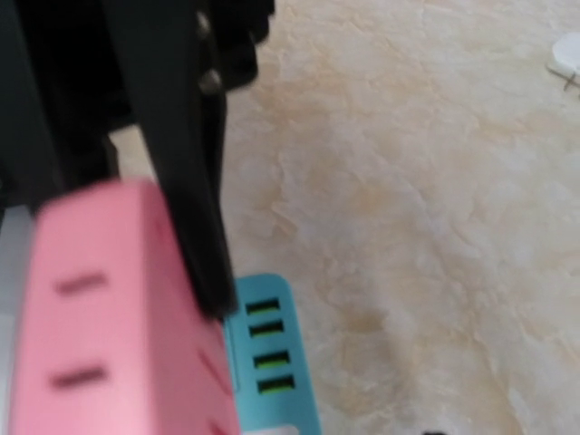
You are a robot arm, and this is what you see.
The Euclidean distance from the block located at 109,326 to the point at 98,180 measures 0.078 m.
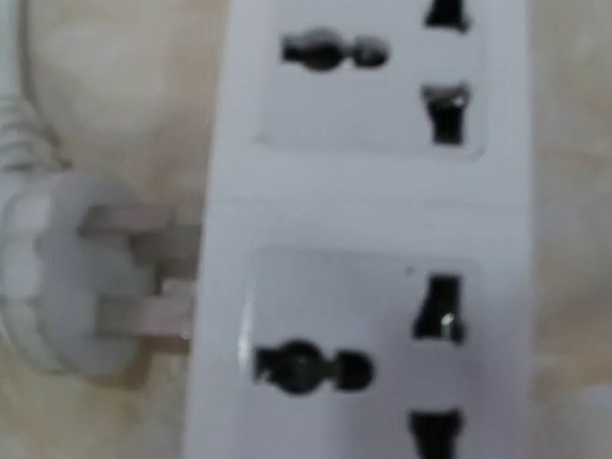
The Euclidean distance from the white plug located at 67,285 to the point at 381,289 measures 0.048 m.
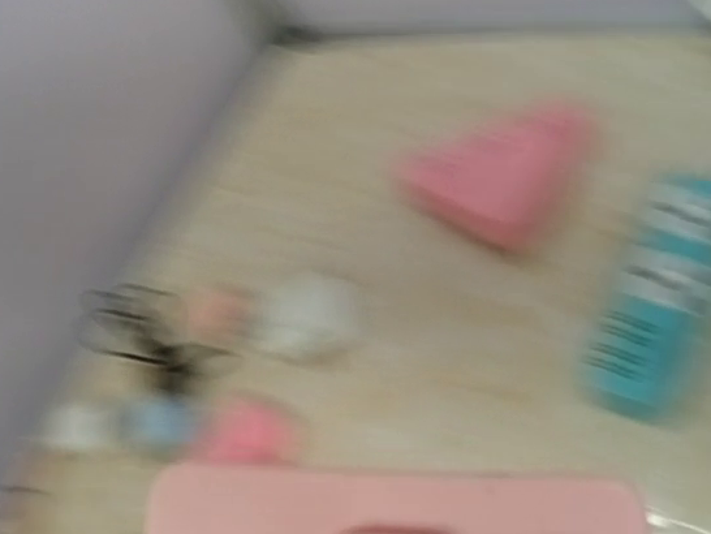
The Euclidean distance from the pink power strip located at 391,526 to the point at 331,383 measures 0.404 m.
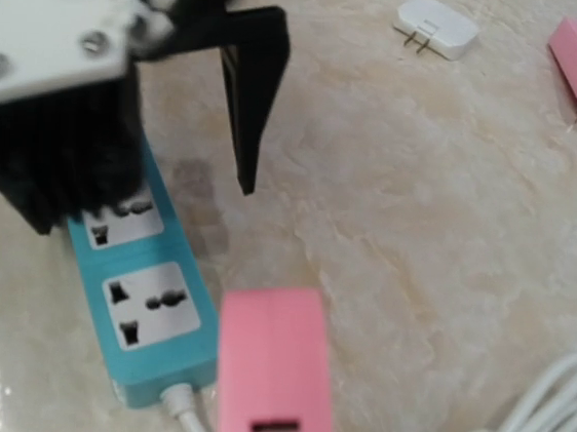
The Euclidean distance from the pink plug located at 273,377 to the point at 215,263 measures 0.188 m.
